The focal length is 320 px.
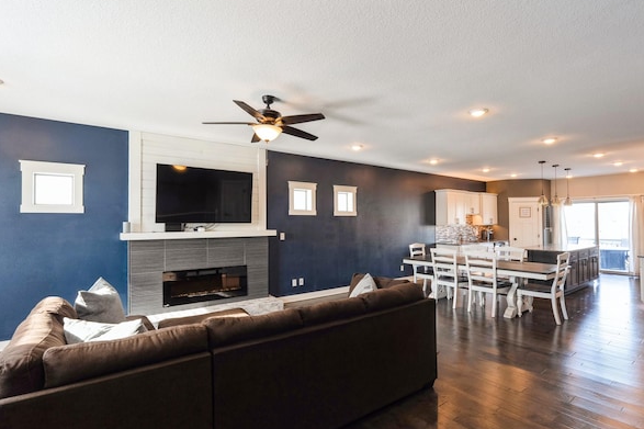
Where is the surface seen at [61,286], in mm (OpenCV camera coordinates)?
(-3234, 899, 3869)

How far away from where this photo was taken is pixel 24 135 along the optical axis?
3.72 m

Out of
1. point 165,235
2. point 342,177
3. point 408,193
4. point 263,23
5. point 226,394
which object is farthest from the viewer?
point 408,193

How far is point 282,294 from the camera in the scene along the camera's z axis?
5745 mm

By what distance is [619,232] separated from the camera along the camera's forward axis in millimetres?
8800

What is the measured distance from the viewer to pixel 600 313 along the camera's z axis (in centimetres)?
508

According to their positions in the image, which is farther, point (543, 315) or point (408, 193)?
point (408, 193)

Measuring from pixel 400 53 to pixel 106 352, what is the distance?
2.66 meters

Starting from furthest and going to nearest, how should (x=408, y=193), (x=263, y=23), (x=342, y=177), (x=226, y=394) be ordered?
(x=408, y=193)
(x=342, y=177)
(x=263, y=23)
(x=226, y=394)

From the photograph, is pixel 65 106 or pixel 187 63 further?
pixel 65 106

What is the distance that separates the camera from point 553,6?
6.38 feet

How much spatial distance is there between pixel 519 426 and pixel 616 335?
292cm

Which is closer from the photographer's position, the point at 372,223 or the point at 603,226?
the point at 372,223

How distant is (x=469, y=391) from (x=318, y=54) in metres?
3.00

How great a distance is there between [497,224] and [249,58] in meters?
9.78

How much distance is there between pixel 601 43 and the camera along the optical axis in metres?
2.35

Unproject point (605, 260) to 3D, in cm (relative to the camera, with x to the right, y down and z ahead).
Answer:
(773, 126, 904)

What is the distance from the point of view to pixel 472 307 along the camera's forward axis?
17.6 ft

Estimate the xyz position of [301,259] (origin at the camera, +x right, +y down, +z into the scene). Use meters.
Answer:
(-0.40, 0.85, 6.02)

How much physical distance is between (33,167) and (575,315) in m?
7.67

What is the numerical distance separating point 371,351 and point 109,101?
355cm

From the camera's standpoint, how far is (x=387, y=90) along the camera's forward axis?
10.4 ft

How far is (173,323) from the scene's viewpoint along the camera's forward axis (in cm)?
308
